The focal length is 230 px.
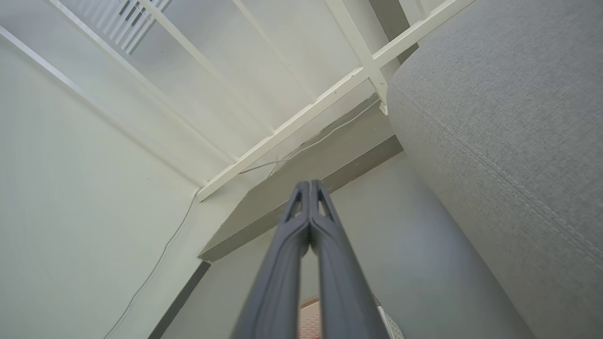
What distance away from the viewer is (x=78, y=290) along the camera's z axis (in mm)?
756

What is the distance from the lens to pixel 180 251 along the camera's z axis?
0.962m

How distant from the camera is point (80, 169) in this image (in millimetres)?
755

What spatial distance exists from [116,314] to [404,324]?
1.017 metres

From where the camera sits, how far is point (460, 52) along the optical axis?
0.967 ft

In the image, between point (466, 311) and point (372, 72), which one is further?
point (372, 72)

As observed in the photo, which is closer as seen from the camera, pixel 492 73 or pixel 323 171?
pixel 492 73

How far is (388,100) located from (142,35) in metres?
0.842

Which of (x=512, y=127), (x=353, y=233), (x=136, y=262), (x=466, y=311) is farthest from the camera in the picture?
(x=136, y=262)

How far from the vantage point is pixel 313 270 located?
2.156 ft

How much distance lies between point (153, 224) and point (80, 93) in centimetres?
52.1

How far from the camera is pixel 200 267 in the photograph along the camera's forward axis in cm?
102.0

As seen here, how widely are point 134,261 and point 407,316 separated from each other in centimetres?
95.3

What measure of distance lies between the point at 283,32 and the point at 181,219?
0.856 m

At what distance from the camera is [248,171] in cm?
111.8

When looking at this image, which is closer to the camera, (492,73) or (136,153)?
(492,73)

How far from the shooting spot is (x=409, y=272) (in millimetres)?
487

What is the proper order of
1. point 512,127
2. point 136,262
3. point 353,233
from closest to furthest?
1. point 512,127
2. point 353,233
3. point 136,262

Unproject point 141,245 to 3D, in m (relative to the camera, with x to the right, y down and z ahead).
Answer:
(-0.622, 0.300, 0.876)

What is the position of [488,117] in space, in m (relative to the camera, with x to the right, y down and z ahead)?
(0.182, -0.050, 0.218)

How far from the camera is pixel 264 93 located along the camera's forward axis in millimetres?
990

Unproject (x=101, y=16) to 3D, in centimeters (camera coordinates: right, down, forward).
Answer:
(-67.5, -51.5, 73.0)

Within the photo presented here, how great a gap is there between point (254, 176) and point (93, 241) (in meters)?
0.655
